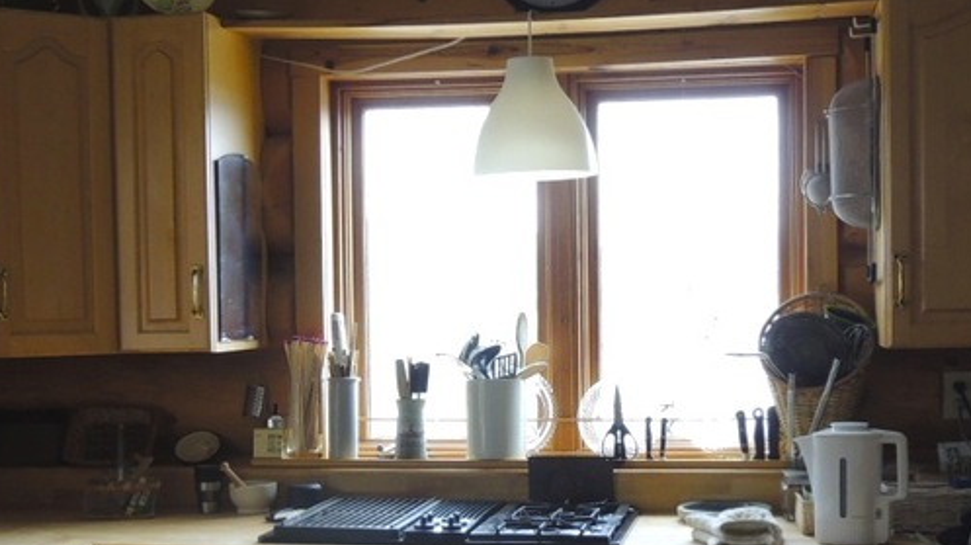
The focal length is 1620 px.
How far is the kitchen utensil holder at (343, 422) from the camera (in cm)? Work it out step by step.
Opposite edges: (343, 375), (343, 459)
Physical size ~ 20.9 cm
Size in pixels = 459 - 375 = 84 px
Depth = focal length * physical size / size in pixels = 1620 * 20.9 / 84 = 403.1 cm
